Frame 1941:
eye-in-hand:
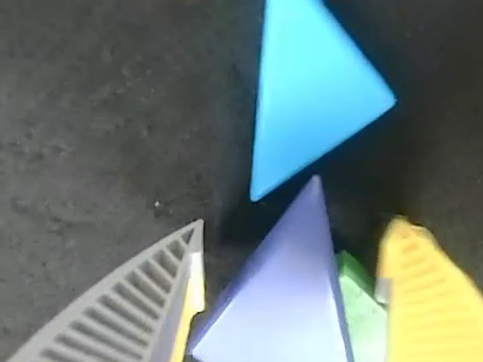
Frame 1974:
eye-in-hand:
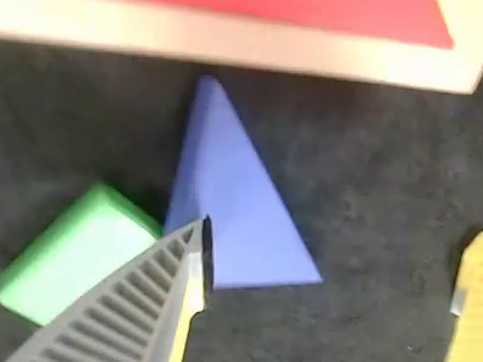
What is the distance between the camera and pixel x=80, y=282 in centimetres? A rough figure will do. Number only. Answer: 13
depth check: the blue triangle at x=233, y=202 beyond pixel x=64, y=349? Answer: Yep
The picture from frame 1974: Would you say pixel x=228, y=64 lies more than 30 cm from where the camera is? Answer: Nope
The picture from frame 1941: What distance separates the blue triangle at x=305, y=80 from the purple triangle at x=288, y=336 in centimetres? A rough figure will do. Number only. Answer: 5
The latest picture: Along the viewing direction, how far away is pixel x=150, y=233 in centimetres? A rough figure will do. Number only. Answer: 13
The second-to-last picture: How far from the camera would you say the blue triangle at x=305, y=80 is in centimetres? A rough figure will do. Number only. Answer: 9
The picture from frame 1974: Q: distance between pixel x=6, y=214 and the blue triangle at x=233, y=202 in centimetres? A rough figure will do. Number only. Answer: 5
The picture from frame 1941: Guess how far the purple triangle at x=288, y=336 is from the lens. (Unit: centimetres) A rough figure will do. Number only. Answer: 10
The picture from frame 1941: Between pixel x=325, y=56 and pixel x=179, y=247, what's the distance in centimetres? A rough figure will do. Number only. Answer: 5
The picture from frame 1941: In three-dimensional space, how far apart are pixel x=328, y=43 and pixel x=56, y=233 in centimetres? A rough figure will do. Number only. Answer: 7
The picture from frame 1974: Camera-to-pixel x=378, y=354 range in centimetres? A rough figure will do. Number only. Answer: 18
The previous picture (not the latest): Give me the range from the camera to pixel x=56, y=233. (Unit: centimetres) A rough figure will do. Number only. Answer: 12
